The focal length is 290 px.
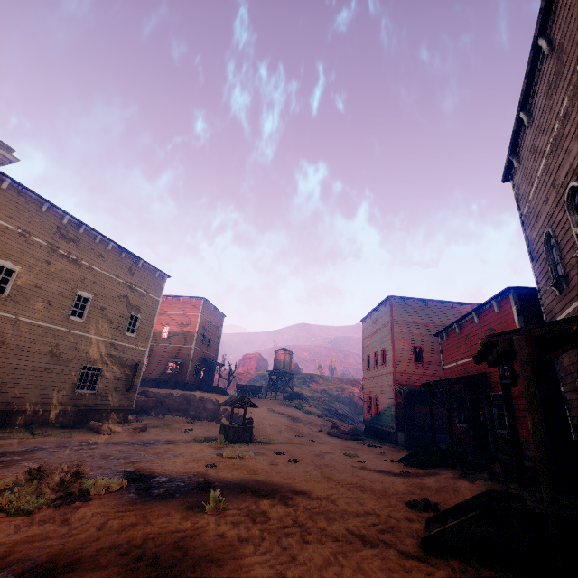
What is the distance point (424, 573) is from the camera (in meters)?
4.39

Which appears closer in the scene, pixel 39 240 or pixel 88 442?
pixel 88 442

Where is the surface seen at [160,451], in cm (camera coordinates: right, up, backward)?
(-524, -660, -1176)

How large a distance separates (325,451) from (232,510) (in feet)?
32.6

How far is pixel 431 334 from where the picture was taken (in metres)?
23.1

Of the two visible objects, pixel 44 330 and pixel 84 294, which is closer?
pixel 44 330

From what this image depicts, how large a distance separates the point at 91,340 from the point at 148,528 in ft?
51.8

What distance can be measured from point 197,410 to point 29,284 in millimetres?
15757

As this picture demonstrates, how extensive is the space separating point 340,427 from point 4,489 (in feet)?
69.1

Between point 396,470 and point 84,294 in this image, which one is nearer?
point 396,470

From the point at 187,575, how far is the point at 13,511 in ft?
12.8

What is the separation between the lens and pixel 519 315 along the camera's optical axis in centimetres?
1097

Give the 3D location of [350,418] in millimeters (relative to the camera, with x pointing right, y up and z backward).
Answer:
(8308, -17405, -38812)

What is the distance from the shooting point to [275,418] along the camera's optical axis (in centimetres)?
2564

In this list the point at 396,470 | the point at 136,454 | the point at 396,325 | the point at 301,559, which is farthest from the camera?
the point at 396,325

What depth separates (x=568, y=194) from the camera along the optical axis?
680 centimetres

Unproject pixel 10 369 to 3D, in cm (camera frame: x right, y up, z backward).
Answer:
(-1320, -383, -1369)

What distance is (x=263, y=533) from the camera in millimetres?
5273

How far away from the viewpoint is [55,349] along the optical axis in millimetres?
15594

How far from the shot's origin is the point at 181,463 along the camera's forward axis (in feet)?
31.6

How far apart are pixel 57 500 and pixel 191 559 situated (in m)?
3.73

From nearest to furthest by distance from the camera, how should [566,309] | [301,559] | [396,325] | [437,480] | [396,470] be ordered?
[301,559], [566,309], [437,480], [396,470], [396,325]

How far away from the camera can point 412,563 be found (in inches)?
182
